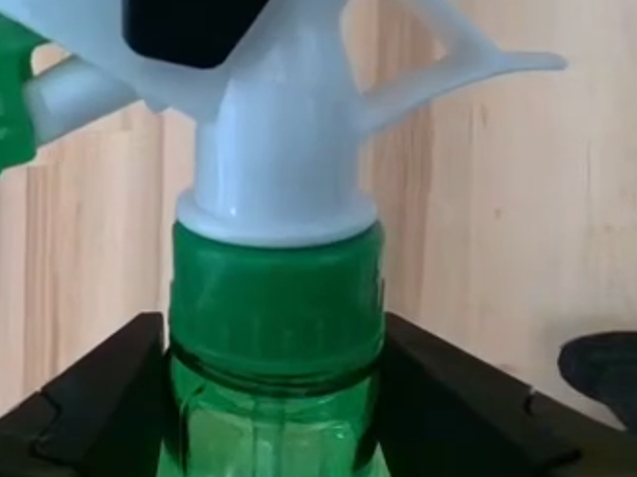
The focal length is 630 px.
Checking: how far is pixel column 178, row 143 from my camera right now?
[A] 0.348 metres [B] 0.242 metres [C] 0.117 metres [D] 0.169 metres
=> [A]
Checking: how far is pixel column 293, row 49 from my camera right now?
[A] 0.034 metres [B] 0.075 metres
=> [B]
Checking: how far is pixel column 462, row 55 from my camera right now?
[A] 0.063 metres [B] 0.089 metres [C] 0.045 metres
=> [B]
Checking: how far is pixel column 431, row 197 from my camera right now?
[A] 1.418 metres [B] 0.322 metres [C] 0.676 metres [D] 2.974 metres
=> [B]
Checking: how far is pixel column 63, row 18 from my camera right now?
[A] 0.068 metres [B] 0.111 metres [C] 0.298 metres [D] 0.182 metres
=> [A]
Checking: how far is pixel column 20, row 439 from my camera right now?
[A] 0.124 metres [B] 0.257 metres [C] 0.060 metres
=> [C]
